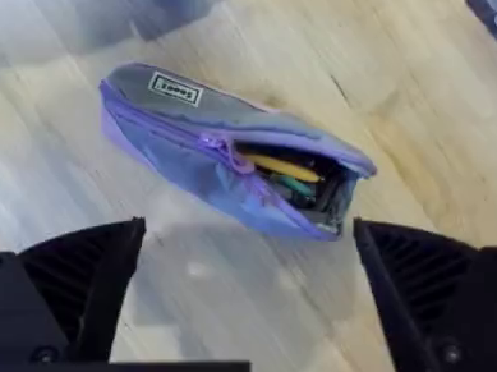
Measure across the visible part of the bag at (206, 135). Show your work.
Actual span ≈ 21.1 cm
Opposite edges: (101, 81), (348, 210)
Span in the image = √((348 − 101)² + (210 − 81)²) = 279 px
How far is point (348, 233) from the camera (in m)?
0.422
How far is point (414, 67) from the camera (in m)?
0.435
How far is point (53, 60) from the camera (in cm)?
40.1
